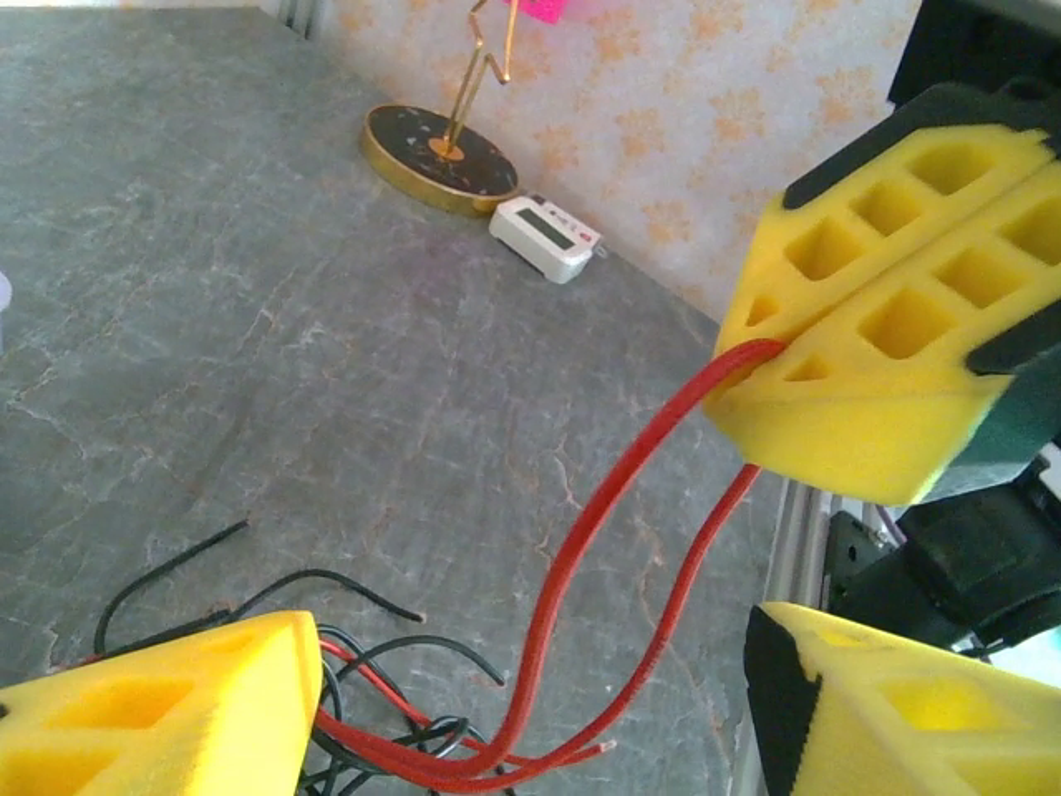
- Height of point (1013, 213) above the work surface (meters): 0.271
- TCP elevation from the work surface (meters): 0.202
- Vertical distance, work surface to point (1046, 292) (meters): 0.267
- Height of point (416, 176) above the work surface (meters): 0.019
